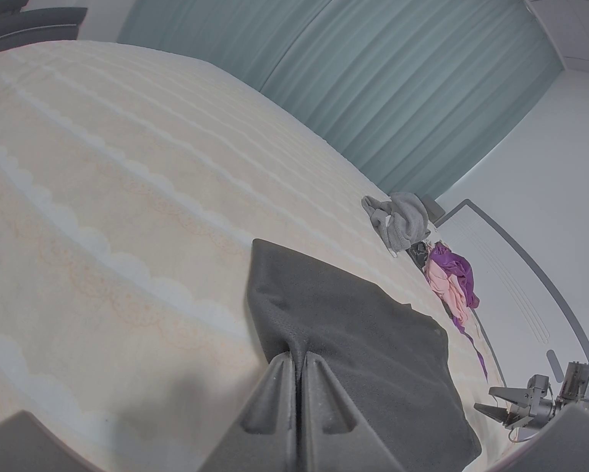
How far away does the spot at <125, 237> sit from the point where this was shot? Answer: 9.9cm
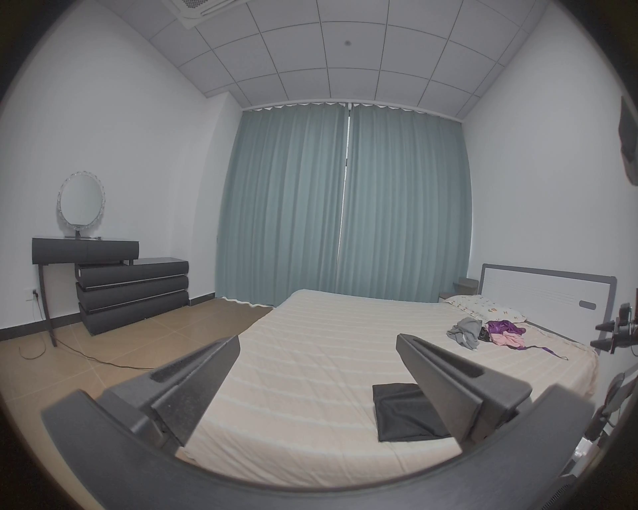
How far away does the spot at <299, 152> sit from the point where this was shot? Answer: 199.1cm
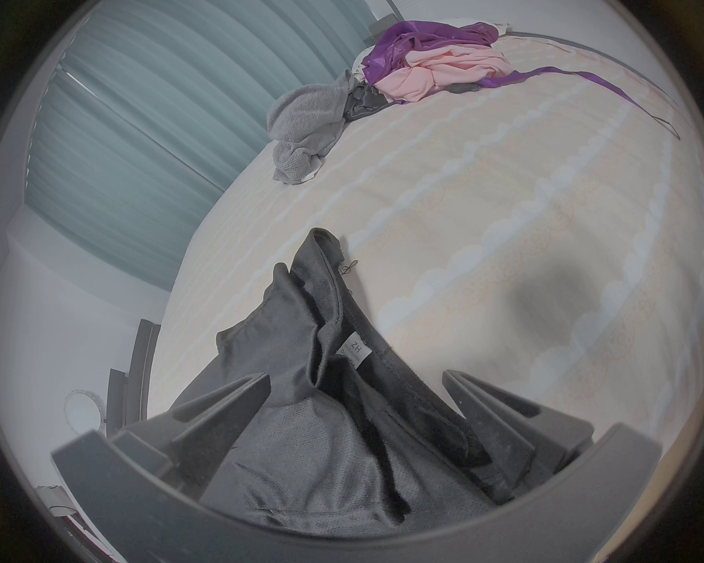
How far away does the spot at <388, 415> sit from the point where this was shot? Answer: 8.6cm
